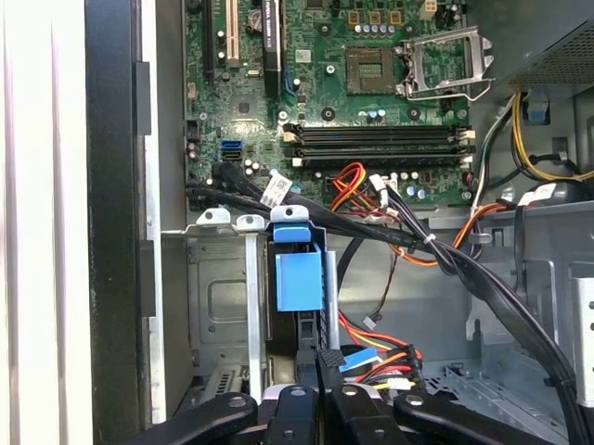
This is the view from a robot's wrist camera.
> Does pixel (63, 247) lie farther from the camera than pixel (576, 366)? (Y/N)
Y
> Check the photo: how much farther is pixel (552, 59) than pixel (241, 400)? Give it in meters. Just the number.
0.150
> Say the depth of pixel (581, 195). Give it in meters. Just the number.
0.276
